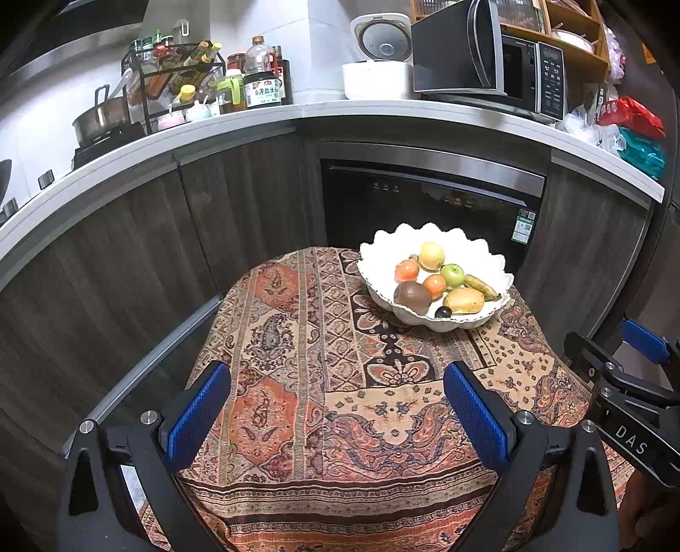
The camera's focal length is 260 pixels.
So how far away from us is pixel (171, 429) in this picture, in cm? That's 6.0 centimetres.
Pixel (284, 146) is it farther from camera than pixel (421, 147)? yes
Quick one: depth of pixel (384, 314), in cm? The depth is 43.9 centimetres.
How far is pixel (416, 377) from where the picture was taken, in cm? It's 33.8 centimetres away.
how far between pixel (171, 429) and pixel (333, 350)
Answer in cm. Roughly 33.3 centimetres in a straight line.
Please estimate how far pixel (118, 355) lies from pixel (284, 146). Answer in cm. Roughly 63.7 centimetres in a straight line.
